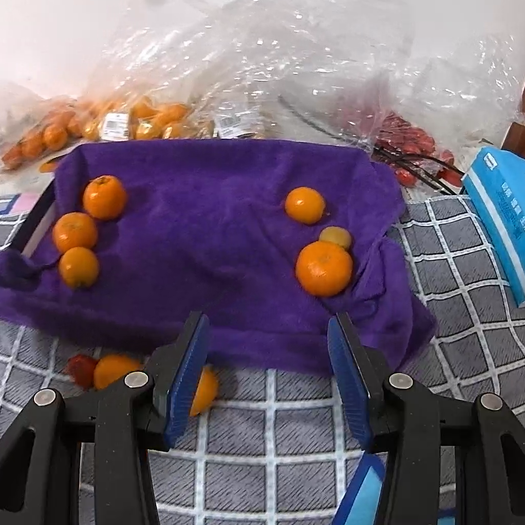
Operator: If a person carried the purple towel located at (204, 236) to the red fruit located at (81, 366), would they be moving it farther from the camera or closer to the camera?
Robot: closer
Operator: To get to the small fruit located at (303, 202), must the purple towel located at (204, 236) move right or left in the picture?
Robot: right
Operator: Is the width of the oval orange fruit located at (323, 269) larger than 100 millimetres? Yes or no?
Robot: no
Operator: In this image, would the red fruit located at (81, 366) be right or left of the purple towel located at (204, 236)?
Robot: left
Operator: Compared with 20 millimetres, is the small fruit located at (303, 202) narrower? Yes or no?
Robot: no
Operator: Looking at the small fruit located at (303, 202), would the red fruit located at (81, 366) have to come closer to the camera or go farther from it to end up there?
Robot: farther
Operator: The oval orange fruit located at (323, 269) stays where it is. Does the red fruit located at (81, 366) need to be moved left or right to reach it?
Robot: right
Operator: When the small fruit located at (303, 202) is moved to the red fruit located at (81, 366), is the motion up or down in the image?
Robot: down
